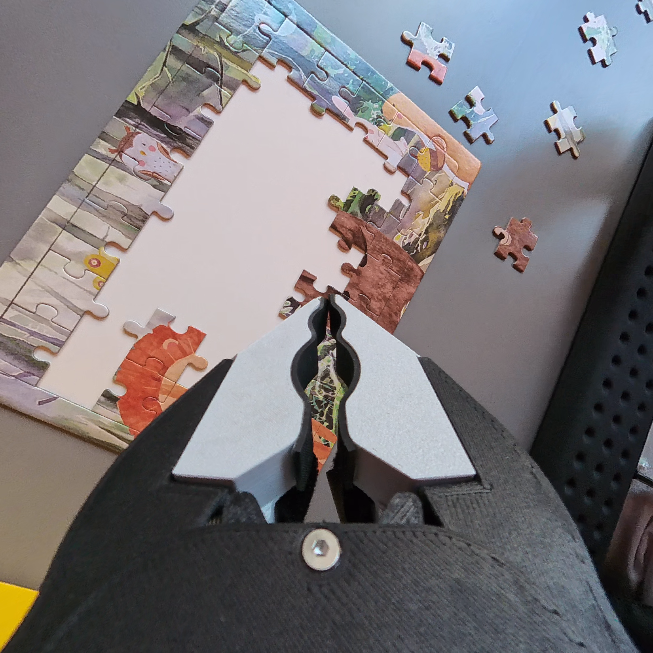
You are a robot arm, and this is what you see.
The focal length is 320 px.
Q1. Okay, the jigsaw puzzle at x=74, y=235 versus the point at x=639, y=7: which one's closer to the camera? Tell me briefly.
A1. Going with the jigsaw puzzle at x=74, y=235.

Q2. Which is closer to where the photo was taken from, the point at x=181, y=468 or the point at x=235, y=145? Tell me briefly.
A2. The point at x=181, y=468 sits closer.

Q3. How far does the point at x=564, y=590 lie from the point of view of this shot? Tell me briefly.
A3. Somewhere near 4.8 cm.

